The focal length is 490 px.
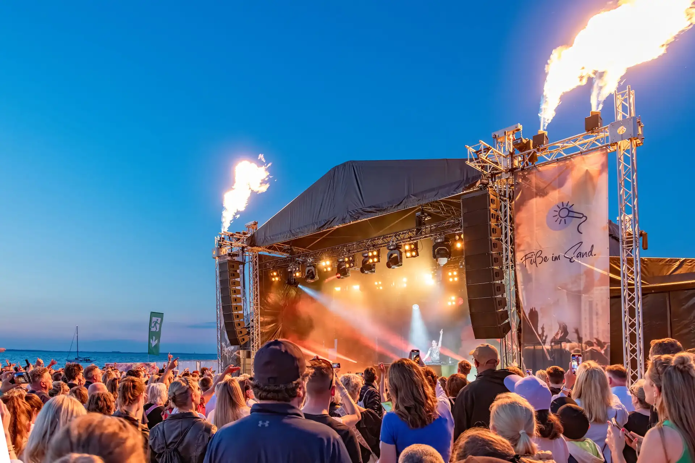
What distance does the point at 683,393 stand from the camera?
2.16 m

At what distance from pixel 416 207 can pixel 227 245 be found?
6.15 m

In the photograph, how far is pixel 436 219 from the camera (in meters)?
13.3

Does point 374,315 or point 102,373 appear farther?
point 374,315

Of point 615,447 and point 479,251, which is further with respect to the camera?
point 479,251

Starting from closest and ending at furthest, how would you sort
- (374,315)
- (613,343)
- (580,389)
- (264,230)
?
(580,389) → (613,343) → (264,230) → (374,315)

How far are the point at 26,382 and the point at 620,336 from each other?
30.1ft

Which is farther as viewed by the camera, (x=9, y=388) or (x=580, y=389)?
(x=9, y=388)

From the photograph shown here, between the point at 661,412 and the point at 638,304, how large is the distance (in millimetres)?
6375

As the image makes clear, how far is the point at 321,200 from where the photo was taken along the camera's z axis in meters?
12.9

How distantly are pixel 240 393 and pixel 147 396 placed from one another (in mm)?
2111

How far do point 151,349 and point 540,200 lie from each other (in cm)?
1095

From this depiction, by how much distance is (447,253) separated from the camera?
11297mm

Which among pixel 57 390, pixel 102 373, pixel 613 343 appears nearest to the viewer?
pixel 57 390

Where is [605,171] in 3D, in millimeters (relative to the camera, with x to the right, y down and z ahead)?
(4453, -1042, 8398)

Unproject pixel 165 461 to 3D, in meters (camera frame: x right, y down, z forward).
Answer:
(-1.03, 1.30, 2.73)

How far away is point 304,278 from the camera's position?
53.7 feet

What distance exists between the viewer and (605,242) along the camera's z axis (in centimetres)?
823

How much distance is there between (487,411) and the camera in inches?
134

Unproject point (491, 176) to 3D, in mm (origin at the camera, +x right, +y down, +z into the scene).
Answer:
(2795, -1070, 9414)

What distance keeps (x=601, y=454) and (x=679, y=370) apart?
92cm

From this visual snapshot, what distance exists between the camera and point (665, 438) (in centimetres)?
211

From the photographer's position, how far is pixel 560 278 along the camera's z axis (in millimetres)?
8664
